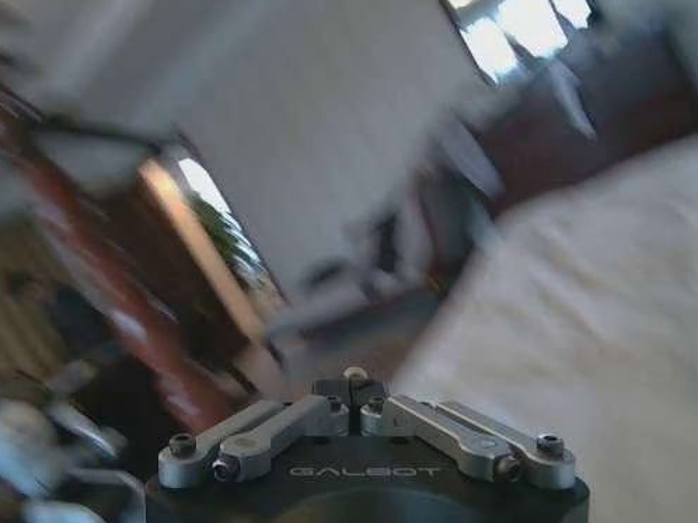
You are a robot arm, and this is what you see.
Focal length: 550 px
What's the z-distance of the point at <133, 66> from the camera (meters)? Answer: about 3.91 meters
Could you check if the point at <143, 442> is closer to the camera than 6 meters? Answer: yep
What's the z-distance of the point at <345, 255> from the camera (meters)? Answer: about 4.40 meters
Estimate how far from the lens the point at <243, 159> is. Give it in meters. Answer: about 4.49 meters
Could you tell me how far apart the point at <684, 126> and the point at <98, 391> really are (meters)? Answer: about 3.25 meters
What is the distance between the camera and the point at <101, 114> (meters)? Answer: about 4.39 meters
What is the distance between the camera and the point at <98, 391> (meters)? Answer: about 2.95 meters
Give the depth of the point at <684, 126> relative to the camera. Give it in meters. Answer: about 2.63 meters
